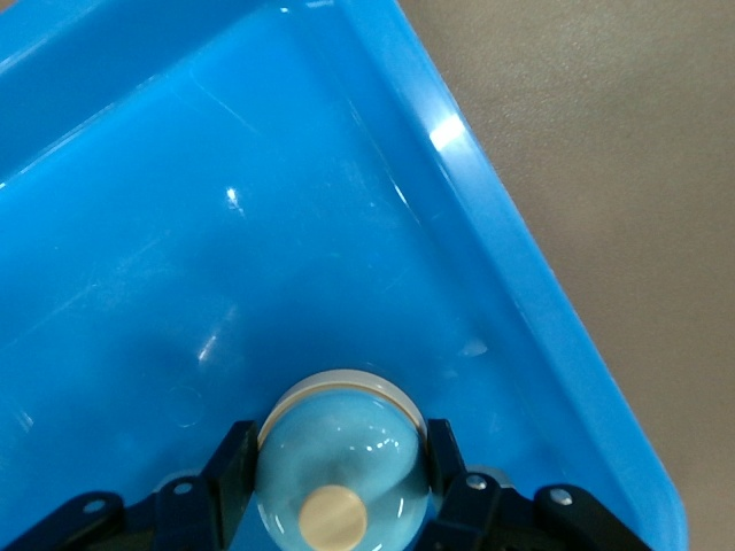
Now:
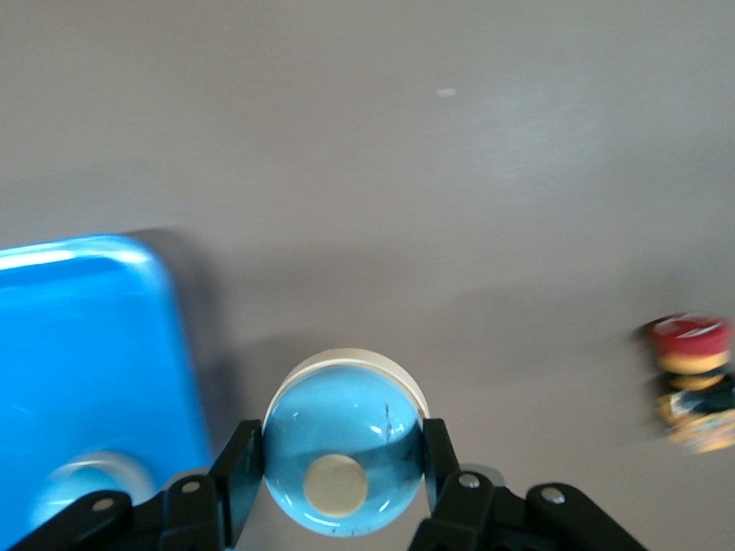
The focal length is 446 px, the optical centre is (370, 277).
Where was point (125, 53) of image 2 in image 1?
out of view
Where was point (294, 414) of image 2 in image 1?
moved
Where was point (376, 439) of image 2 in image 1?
moved
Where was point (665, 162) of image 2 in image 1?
out of view
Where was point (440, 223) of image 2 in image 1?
out of view
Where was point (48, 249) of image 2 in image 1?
out of view
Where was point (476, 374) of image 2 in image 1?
out of view
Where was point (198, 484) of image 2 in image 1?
on the gripper
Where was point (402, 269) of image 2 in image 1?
out of view
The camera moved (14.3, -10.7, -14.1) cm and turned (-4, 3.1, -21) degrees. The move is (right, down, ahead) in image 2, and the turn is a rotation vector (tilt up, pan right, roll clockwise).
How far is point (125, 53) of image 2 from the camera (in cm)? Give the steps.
Same point in image 1: out of view, so can't triangulate
Depth ≈ 27.4 cm
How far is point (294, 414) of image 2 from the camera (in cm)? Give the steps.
Same point in image 1: it moved, so can't triangulate
Depth ≈ 14.2 cm
